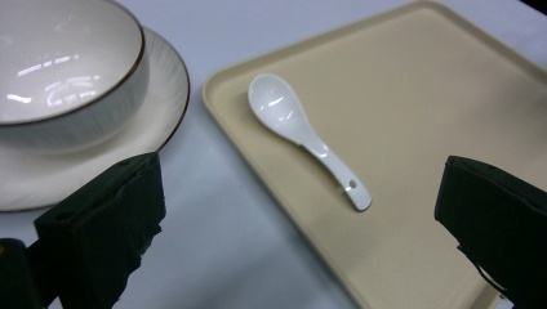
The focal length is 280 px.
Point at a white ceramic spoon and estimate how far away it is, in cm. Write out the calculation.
Position in the image: (303, 133)
Edge pixels: (253, 78), (366, 207)
Span in the image = √((366 - 253)² + (207 - 78)²) = 171 px
True span ≈ 13.8 cm
Distance = focal length · true span / span in the image = 280 · 13.8 / 171 = 22.6 cm
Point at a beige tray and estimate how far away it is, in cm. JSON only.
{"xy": [413, 129], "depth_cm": 26.7}
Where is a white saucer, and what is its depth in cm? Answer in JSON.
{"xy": [161, 121], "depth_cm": 20.8}
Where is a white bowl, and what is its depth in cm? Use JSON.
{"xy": [58, 71], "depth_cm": 19.4}
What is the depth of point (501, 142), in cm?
27.6
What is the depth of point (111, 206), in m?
0.064
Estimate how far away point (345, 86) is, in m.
0.283
